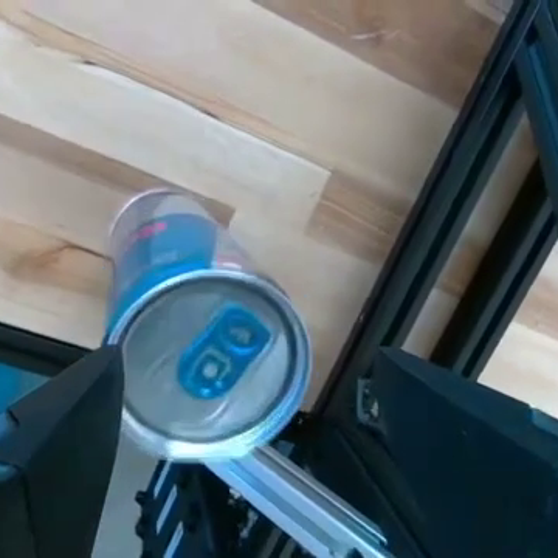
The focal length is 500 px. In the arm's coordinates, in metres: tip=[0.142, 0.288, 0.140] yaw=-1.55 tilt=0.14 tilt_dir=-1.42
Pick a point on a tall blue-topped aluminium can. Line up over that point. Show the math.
Tall blue-topped aluminium can: pixel (206, 327)
Going straight down, the gripper lands at: (244, 325)
Error right in the image ≈ -0.010 m
Error up in the image ≈ 0.000 m
Image right, in the arm's axes = (cos(yaw), sin(yaw)) = (cos(-1.55), sin(-1.55)) = (0.021, -1.000)
Image up, in the arm's axes = (-sin(yaw), cos(yaw)) = (1.000, 0.021)
Move = error right * image right + error up * image up = -0.010 * (0.021, -1.000) + 0.000 * (1.000, 0.021) = (0.000, 0.010) m
Goal = tip + move = (0.142, 0.288) + (0.000, 0.010) = (0.142, 0.298) m
Distance to move = sqrt(0.000^2 + 0.010^2) = 0.010 m
Lined up before moving (within 0.02 m)? 0.010 < 0.02, so yes
